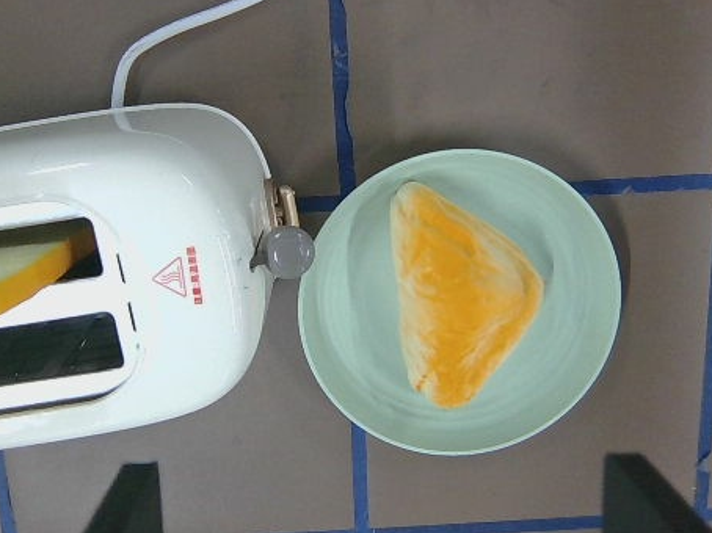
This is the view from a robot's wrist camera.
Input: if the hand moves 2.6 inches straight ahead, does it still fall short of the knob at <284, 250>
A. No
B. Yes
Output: B
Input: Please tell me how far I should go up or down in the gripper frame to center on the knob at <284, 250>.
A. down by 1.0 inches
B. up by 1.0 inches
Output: B
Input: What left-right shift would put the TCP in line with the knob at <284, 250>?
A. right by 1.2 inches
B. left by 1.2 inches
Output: B
